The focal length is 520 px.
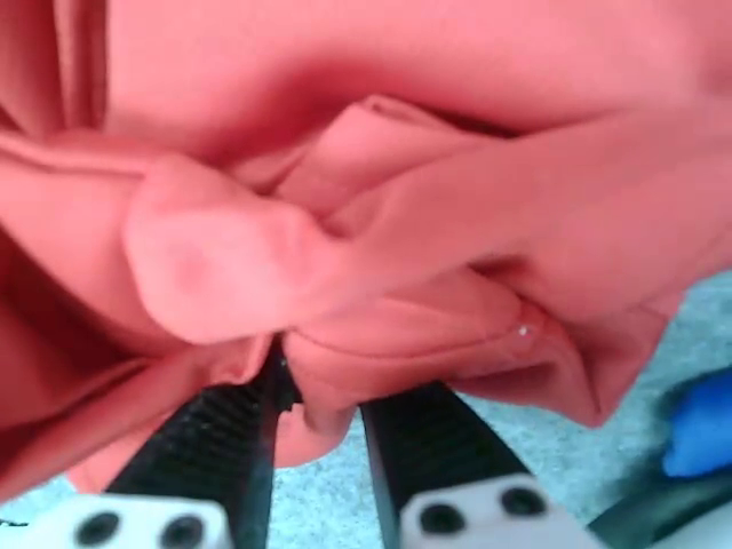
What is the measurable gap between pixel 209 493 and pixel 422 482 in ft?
0.11

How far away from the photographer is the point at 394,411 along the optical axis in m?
0.10

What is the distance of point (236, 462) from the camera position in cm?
8.7

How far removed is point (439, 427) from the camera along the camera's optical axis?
95 millimetres

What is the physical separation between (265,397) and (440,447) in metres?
0.04

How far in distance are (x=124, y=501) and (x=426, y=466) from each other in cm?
4.7

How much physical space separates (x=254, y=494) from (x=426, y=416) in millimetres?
34

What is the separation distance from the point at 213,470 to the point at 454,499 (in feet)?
0.13

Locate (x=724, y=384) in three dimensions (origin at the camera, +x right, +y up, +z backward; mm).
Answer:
(71, -23, -101)

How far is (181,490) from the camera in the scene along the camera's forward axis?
0.08 meters

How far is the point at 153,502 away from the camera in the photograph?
7.6cm

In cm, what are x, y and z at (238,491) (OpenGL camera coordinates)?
(-1.9, -3.5, -8.2)

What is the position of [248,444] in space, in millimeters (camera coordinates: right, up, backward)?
(-20, -31, -92)

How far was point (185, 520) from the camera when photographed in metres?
0.07

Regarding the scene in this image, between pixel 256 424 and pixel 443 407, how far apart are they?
0.04 metres

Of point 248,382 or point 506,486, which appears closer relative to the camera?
point 506,486

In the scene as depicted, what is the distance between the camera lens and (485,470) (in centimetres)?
8.4

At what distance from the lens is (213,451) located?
0.293 feet

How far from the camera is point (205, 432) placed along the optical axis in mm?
93
